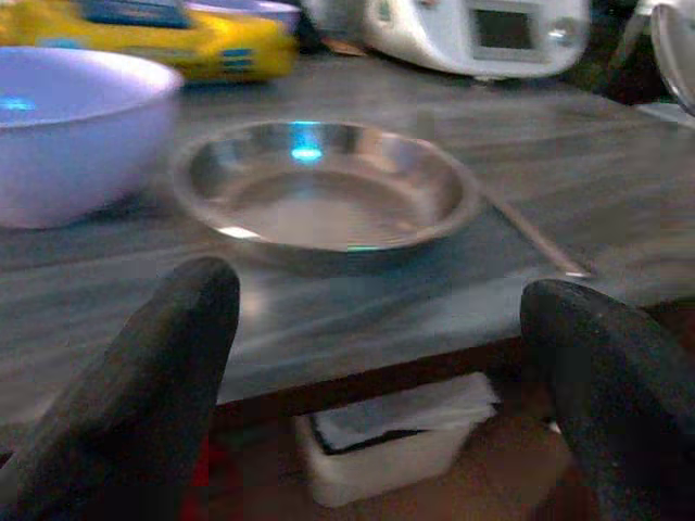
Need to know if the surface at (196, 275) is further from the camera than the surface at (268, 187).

no

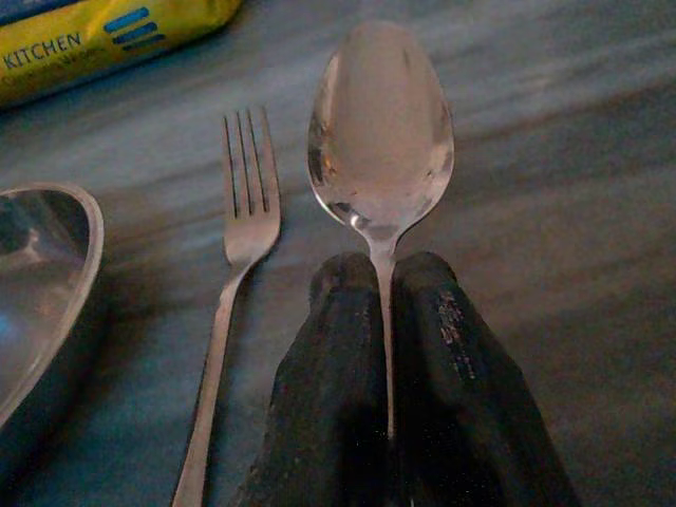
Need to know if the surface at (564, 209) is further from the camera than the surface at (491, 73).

no

